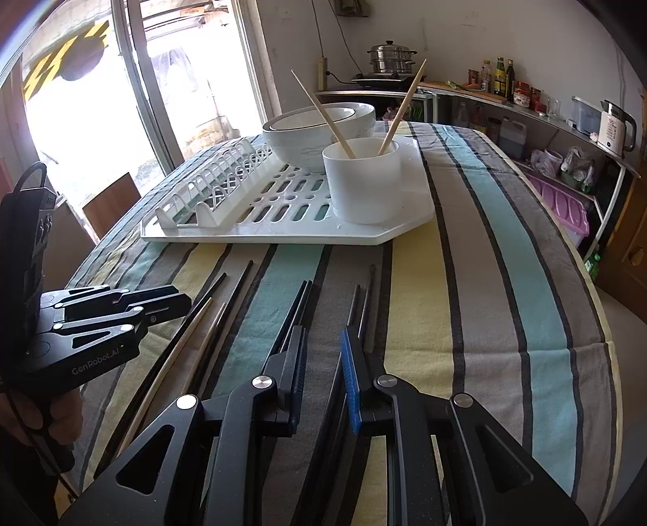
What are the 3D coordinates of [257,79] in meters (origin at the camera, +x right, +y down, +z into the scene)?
(-0.360, -1.078, 1.061)

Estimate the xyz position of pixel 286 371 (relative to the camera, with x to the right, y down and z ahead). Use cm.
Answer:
(-1.3, 3.7, 8.6)

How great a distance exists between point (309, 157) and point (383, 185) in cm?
12.9

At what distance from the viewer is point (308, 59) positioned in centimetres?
107.7

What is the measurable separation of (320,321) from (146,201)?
484mm

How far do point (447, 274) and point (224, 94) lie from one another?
269.3 cm

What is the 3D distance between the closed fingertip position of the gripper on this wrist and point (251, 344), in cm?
6.2

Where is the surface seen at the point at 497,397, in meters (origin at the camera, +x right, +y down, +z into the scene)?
(0.106, 0.076, 0.107)

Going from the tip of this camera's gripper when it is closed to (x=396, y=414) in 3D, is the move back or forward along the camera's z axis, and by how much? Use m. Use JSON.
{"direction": "back", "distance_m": 0.066}

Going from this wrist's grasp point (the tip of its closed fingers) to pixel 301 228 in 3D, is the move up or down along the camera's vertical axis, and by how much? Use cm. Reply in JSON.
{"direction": "up", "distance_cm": 7.7}

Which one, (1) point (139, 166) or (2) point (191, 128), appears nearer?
(1) point (139, 166)

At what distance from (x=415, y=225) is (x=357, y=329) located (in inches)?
3.96

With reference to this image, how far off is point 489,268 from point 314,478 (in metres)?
0.20

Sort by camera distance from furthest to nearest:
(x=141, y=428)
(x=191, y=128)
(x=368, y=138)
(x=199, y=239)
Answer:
(x=191, y=128) > (x=199, y=239) > (x=368, y=138) > (x=141, y=428)

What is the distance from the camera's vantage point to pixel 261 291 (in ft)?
0.64

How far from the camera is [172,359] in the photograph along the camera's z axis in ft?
0.52

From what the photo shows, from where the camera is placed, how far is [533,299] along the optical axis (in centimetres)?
14.3

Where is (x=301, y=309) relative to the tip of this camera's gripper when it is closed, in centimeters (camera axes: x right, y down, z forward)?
(-1.6, -1.0, 4.7)

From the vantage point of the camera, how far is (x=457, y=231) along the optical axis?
0.21 metres

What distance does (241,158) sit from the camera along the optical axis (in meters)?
0.41

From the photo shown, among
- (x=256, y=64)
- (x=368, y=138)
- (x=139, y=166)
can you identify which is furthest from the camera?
(x=256, y=64)

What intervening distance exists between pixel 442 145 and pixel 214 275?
1.337 ft

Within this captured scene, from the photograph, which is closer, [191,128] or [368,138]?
[368,138]

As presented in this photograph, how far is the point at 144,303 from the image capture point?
14.1cm

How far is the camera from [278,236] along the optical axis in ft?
0.70

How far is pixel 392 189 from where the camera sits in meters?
0.19
